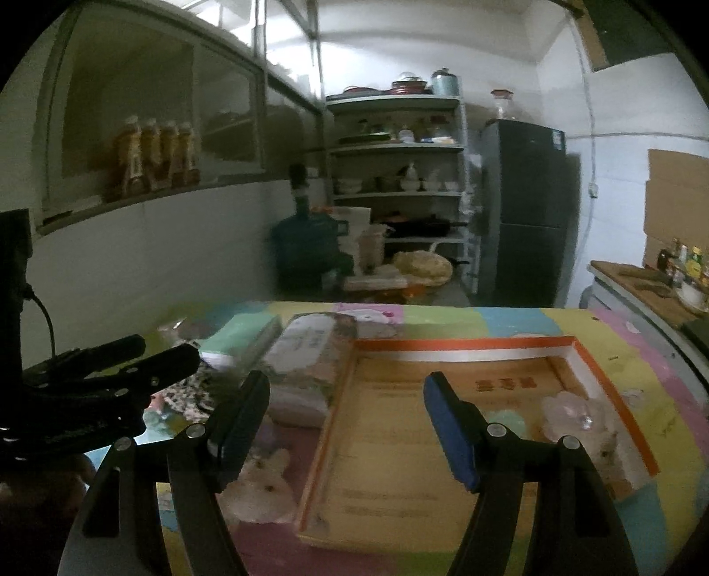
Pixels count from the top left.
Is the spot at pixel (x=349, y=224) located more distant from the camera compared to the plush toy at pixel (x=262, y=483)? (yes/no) Yes.
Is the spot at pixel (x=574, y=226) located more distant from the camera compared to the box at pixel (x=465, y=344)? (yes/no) Yes.
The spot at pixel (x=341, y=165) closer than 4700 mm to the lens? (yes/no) Yes.
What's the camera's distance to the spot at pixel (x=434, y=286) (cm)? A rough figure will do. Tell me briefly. Looking through the camera, the spot at pixel (x=434, y=286) is about 125 cm away.
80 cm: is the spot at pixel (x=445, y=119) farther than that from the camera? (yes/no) Yes.
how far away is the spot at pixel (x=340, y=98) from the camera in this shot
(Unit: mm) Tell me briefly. Along the camera's viewing axis, the spot at pixel (x=340, y=98) is 1582 mm out.
